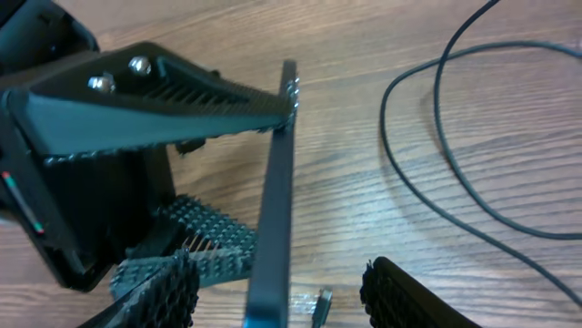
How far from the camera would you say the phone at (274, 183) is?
8.1 cm or so.
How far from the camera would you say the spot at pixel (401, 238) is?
26.8 cm or so.
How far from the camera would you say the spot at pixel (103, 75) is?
9.7 cm or so.
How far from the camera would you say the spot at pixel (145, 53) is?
11.6 cm or so.
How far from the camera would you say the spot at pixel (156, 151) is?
16.2 cm or so.
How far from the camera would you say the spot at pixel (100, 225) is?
13.0 cm or so.
